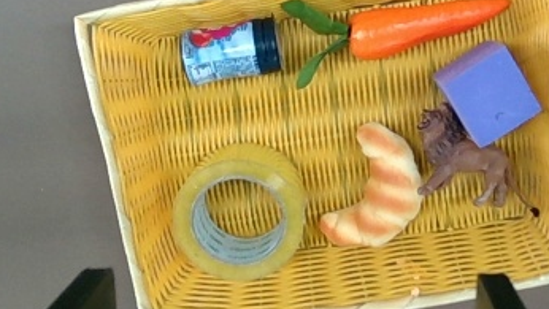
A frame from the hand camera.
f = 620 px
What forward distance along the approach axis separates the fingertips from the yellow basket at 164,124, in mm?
Still 395 millimeters.

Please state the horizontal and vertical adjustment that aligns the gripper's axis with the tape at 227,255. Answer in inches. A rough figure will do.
The gripper should go 3 inches left and 6 inches down.

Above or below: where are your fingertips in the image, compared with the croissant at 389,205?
In the image, the fingertips are below the croissant at 389,205.

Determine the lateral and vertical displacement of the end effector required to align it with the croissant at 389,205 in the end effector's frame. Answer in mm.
Go 55 millimeters right and 104 millimeters down.

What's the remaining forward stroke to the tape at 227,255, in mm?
The tape at 227,255 is 358 millimeters ahead.

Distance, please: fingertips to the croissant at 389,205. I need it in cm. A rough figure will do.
The croissant at 389,205 is 38 centimeters away.

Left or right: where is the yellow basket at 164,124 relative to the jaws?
The yellow basket at 164,124? left.

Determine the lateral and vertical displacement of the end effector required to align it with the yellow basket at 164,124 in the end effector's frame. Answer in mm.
It's 147 millimeters left and 41 millimeters down.

